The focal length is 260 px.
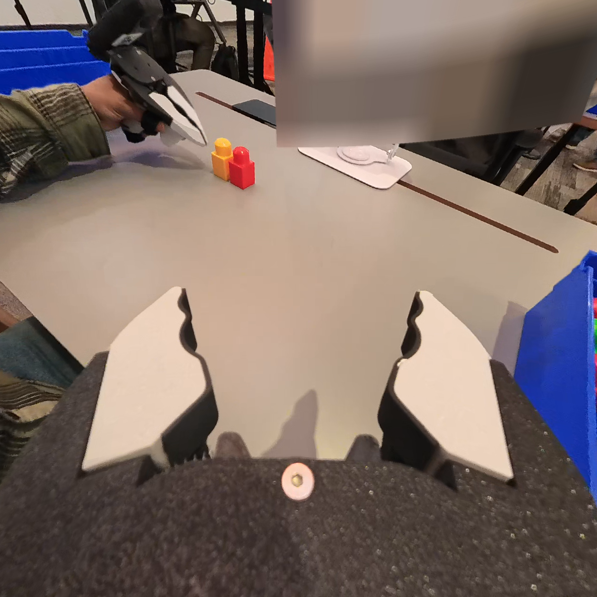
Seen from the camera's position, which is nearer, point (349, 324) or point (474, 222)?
point (349, 324)

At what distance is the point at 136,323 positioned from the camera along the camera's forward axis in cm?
9.4

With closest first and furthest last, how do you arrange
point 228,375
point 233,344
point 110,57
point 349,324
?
point 228,375, point 233,344, point 349,324, point 110,57

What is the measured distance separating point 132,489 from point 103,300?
307 mm

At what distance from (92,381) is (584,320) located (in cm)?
34.1

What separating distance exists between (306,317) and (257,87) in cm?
281.3

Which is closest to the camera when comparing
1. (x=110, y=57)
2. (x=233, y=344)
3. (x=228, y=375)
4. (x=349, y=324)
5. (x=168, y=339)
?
(x=168, y=339)

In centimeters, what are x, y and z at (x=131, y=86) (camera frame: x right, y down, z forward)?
(-23.6, -29.9, 37.2)

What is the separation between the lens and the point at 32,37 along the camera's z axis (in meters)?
0.524

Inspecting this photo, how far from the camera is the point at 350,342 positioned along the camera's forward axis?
0.296 metres

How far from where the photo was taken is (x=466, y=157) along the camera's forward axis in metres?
1.052

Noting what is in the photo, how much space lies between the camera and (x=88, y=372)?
0.075 m

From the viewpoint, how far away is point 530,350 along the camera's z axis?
0.288 meters

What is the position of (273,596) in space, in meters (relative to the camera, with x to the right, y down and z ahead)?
(-0.004, 0.042, 0.036)

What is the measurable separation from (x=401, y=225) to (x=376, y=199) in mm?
80

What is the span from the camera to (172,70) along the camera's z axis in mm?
2099

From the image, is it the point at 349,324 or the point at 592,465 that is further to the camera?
the point at 349,324

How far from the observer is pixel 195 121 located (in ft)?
1.424

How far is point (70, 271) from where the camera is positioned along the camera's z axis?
0.311 m

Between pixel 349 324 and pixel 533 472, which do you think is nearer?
pixel 533 472

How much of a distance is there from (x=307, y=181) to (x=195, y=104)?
418mm

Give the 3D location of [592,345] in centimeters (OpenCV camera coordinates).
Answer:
(23.3, 3.7, 20.3)

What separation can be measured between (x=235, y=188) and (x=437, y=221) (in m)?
0.366
